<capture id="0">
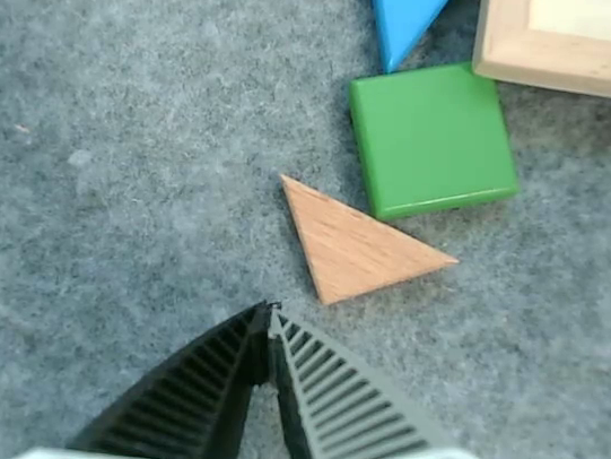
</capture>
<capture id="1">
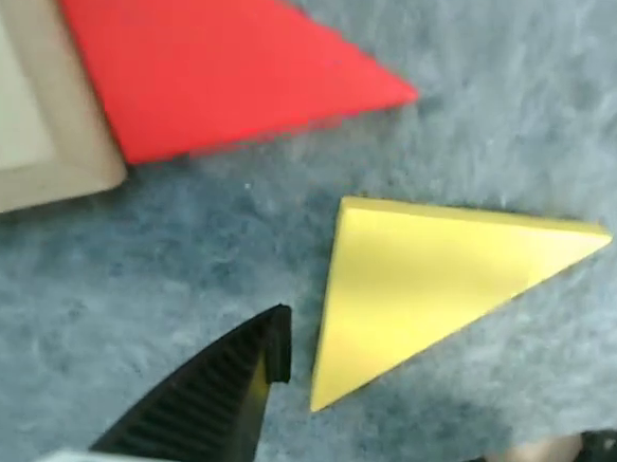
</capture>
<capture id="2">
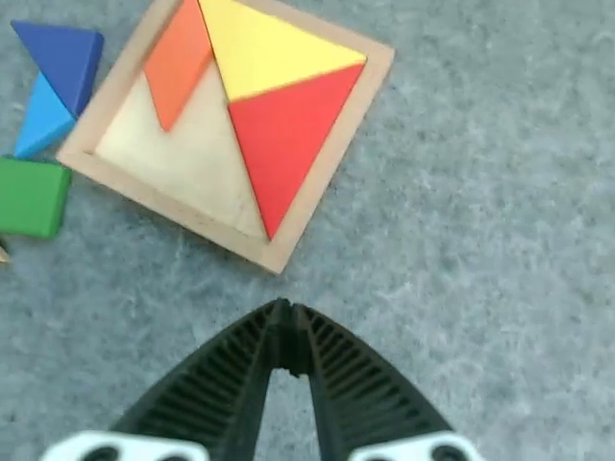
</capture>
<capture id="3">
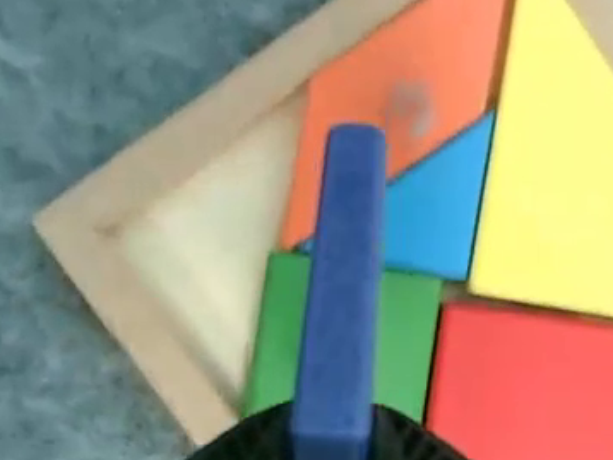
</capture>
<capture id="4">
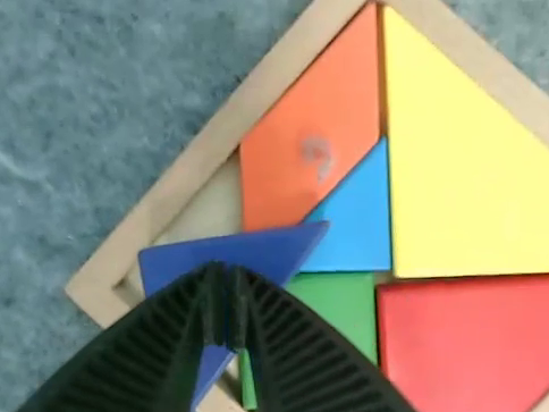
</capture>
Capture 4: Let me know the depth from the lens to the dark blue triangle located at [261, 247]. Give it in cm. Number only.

12.5

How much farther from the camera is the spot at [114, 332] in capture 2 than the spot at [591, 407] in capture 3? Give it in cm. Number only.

4.7

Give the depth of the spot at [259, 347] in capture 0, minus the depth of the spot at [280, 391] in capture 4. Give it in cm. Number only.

2.6

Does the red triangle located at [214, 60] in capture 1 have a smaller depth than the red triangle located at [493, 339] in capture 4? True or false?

True

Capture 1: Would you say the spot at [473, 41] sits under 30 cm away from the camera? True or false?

True

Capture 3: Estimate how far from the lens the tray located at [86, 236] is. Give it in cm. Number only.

15.7

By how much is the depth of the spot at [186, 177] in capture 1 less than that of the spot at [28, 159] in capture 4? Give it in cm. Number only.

2.1

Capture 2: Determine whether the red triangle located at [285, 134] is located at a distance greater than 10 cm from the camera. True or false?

True

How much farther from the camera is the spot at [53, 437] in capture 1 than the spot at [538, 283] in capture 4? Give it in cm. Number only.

2.8

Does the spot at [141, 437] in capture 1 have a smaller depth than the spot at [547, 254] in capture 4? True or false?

True

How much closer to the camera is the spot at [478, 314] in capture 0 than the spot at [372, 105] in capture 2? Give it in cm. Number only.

8.0

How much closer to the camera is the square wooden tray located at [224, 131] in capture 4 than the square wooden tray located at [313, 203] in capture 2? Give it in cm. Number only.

6.6

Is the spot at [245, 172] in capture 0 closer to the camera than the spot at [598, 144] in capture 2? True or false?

True

